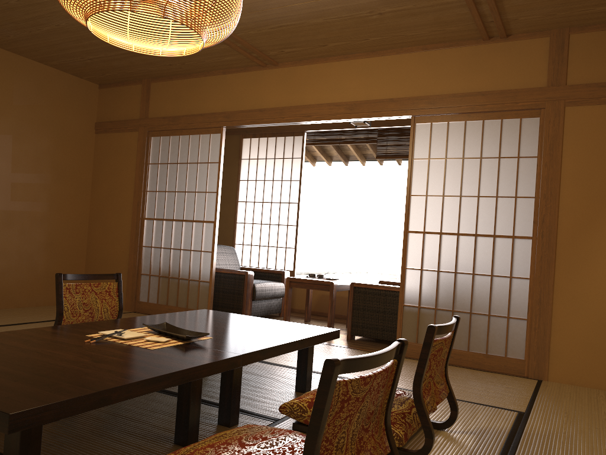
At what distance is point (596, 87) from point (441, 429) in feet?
8.64

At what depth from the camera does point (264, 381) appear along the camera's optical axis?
313 cm

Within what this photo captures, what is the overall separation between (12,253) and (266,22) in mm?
3387

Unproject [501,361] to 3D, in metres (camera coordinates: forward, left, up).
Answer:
(3.85, -1.46, -0.91)

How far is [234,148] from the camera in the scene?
7.15 meters

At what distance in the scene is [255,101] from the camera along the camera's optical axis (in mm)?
4972

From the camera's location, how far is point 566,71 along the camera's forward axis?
3714mm

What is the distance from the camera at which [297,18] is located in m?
3.89

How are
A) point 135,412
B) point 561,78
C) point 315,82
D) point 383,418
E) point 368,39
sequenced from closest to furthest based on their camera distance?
point 383,418, point 135,412, point 561,78, point 368,39, point 315,82

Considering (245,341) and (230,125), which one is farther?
(230,125)

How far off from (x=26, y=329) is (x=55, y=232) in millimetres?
3567

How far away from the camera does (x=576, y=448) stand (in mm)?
2358

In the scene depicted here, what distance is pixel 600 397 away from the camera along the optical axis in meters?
3.33

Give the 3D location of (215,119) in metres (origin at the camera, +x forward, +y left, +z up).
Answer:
(5.17, 0.86, 1.17)

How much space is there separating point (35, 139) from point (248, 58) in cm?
238

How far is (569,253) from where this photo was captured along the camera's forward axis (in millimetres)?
3658

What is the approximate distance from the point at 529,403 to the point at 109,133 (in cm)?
497

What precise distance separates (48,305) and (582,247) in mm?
5078

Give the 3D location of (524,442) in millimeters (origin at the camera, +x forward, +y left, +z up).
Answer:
(2397, -1012, -932)

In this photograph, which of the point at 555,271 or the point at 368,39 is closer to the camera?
the point at 555,271

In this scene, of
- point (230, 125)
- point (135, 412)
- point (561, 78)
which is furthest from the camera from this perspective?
point (230, 125)

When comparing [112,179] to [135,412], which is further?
[112,179]

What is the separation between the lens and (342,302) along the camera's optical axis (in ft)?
20.6
